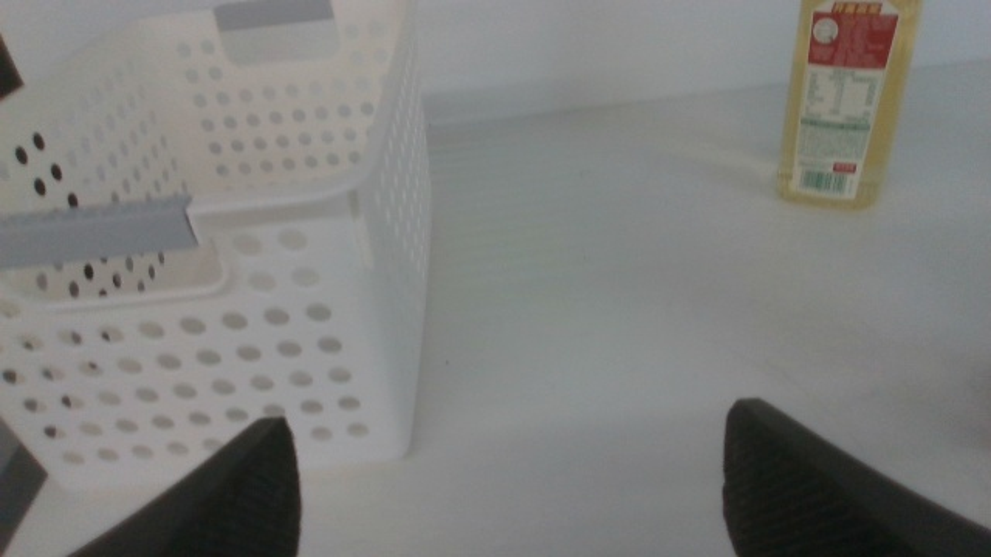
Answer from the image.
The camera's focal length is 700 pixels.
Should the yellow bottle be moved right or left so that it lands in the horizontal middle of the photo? left
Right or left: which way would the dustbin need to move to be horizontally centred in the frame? right
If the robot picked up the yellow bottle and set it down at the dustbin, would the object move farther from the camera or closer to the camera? closer
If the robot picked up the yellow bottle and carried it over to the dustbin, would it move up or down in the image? down
